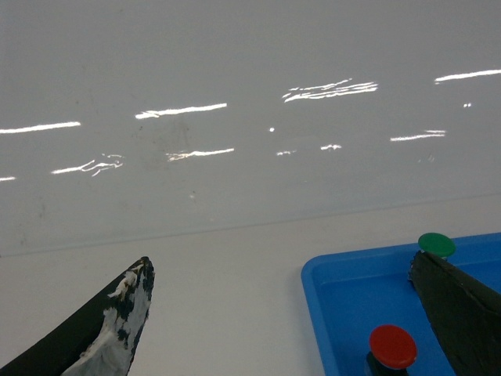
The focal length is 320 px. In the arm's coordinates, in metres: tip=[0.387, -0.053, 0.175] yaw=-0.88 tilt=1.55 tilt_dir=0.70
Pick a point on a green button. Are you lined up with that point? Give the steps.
Green button: at (435, 243)
Going straight down, the gripper lands: below the image
Gap right in the image ≈ 0.181 m
Gap up in the image ≈ 0.207 m
Image right, in the arm's axes = (cos(yaw), sin(yaw)) = (cos(-0.88), sin(-0.88)) = (0.637, -0.771)
Image up, in the arm's axes = (-sin(yaw), cos(yaw)) = (0.771, 0.637)
Move = gap right × image right + gap up × image up = 0.181 × (0.637, -0.771) + 0.207 × (0.771, 0.637) = (0.275, -0.008) m
Goal = tip + move = (0.387, -0.053) + (0.275, -0.008) = (0.662, -0.061) m
Distance to move = √(0.275² + (-0.008)²) = 0.275 m
Lined up (within 0.02 m)? 0.275 ≥ 0.02, so no
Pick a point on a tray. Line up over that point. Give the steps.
Tray: at (357, 291)
Going straight down, the gripper lands: below the image
Gap right in the image ≈ 0.094 m
Gap up in the image ≈ 0.204 m
Image right, in the arm's axes = (cos(yaw), sin(yaw)) = (cos(-0.88), sin(-0.88)) = (0.637, -0.771)
Image up, in the arm's axes = (-sin(yaw), cos(yaw)) = (0.771, 0.637)
Move = gap right × image right + gap up × image up = 0.094 × (0.637, -0.771) + 0.204 × (0.771, 0.637) = (0.217, 0.057) m
Goal = tip + move = (0.387, -0.053) + (0.217, 0.057) = (0.604, 0.004) m
Distance to move = √(0.217² + 0.057²) = 0.224 m
Lined up before the move (within 0.02 m)? 0.224 ≥ 0.02, so no
